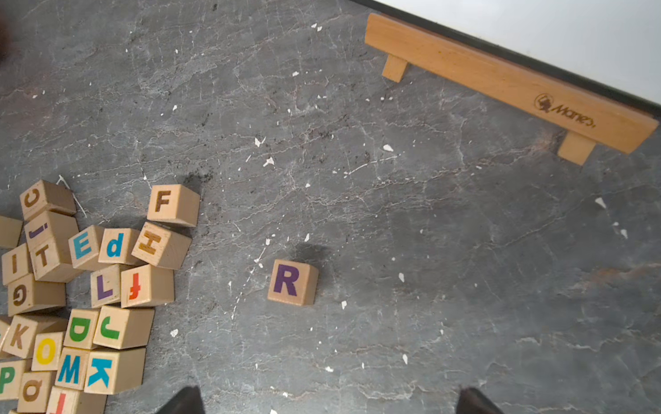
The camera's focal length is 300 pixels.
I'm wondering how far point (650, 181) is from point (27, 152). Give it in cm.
61.3
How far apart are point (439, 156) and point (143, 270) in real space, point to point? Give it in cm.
26.5
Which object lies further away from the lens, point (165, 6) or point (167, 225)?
point (165, 6)
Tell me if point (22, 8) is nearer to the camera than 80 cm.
Yes
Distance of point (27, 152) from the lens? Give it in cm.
36.8
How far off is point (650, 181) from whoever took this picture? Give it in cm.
21.4
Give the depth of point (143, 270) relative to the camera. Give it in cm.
25.3
